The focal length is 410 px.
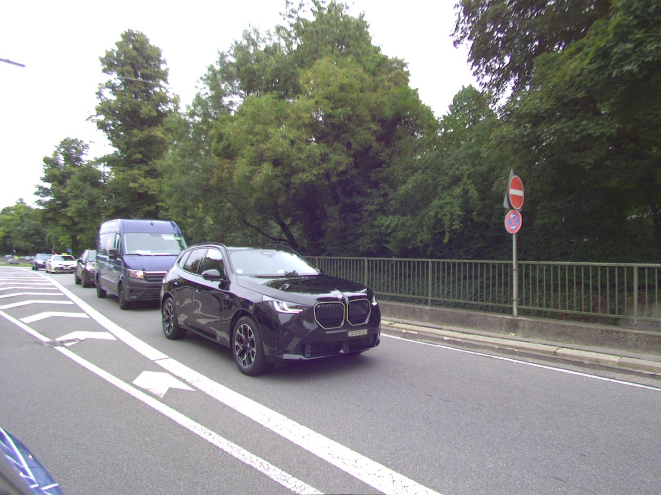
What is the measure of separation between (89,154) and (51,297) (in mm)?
48017

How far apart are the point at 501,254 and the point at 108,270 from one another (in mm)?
12477

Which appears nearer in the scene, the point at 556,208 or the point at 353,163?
the point at 556,208

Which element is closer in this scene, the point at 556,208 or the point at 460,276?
the point at 556,208

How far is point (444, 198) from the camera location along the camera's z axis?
1514 centimetres

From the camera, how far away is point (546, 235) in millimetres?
12962

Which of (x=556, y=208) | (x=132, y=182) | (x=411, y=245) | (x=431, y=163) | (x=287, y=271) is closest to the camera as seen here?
(x=287, y=271)

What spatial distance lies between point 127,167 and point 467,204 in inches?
1383

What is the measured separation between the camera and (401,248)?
52.2ft

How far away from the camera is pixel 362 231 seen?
57.9ft

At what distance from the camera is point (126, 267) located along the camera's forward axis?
11.1 m

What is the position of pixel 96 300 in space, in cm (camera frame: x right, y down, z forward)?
(-753, 168, 1356)

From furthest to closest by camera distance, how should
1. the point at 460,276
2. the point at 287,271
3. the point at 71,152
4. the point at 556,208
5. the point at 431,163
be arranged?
the point at 71,152
the point at 460,276
the point at 431,163
the point at 556,208
the point at 287,271

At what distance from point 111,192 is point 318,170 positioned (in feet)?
101

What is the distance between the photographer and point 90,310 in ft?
36.6

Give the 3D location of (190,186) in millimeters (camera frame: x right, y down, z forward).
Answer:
(-7991, -3434, 23903)

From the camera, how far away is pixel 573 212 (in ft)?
38.6

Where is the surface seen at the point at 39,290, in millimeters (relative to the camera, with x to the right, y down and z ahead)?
(-12469, 1787, 18089)

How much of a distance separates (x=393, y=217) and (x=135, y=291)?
9.39 m

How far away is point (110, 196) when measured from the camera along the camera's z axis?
124 ft

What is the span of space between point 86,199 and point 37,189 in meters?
24.5

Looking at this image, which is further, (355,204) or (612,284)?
(355,204)

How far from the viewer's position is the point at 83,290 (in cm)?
1765
